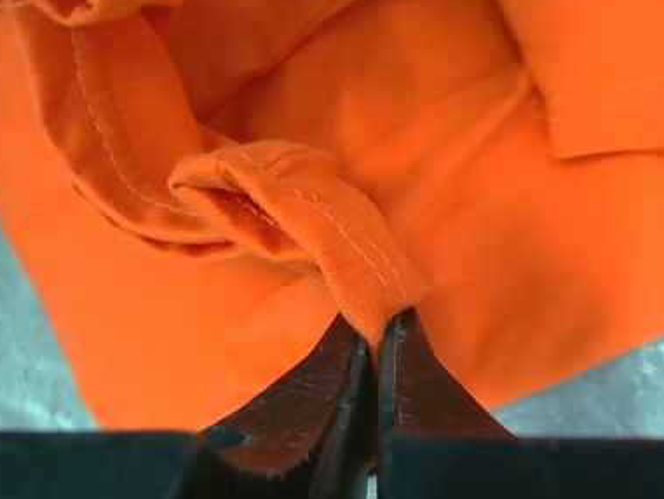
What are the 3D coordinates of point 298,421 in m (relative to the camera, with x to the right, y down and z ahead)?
(-0.004, 0.020, 0.083)

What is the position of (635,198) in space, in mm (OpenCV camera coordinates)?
(89, -15, 192)

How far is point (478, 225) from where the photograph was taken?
20.6 cm

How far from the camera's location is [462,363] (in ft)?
0.705

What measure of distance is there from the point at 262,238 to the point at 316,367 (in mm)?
29

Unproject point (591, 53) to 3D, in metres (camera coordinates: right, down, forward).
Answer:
(0.069, -0.053, 0.175)

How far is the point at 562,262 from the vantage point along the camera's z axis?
7.95 inches

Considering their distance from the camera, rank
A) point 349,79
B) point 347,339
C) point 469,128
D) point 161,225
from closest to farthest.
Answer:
point 347,339
point 161,225
point 469,128
point 349,79

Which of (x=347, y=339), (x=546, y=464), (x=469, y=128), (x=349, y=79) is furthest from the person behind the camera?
(x=349, y=79)

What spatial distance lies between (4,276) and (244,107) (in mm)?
124

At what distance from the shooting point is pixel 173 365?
8.81 inches

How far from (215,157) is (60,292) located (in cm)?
14.3

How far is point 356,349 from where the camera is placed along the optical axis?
111 millimetres

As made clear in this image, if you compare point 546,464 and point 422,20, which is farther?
point 422,20

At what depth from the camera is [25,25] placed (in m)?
0.142

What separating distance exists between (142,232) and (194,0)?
0.344 ft

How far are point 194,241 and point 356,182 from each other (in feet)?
0.275

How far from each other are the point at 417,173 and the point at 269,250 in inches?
3.59

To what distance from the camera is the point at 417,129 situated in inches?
8.09

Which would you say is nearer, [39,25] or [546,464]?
[546,464]

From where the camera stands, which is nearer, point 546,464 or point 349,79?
point 546,464

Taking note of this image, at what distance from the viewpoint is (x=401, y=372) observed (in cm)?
10.0

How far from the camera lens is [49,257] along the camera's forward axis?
23.1 centimetres
